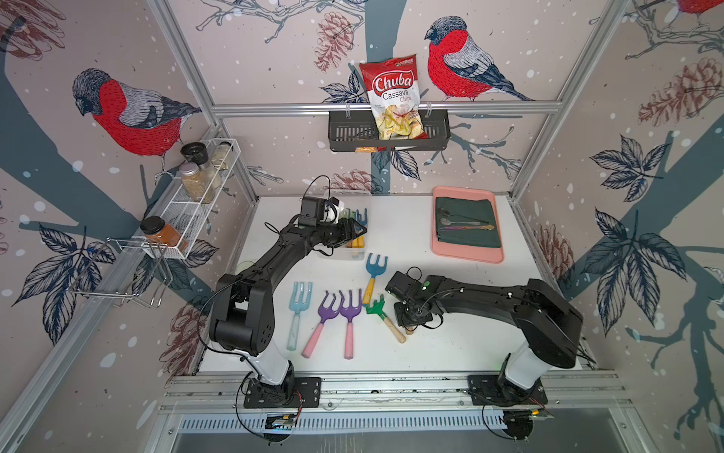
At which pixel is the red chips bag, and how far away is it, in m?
(393, 85), 0.830 m
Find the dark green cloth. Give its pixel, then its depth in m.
(460, 221), 1.136 m
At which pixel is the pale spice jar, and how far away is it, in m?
(221, 157), 0.858 m
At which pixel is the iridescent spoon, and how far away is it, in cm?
(490, 226), 110.8 cm
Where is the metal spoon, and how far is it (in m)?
(444, 221), 1.110 m
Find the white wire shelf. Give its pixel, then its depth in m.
(171, 228), 0.637 m
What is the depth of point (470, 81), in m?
0.916
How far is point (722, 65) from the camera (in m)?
0.531
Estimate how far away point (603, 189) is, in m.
0.792
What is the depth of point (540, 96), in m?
0.954
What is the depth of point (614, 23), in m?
0.747
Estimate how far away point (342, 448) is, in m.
0.672
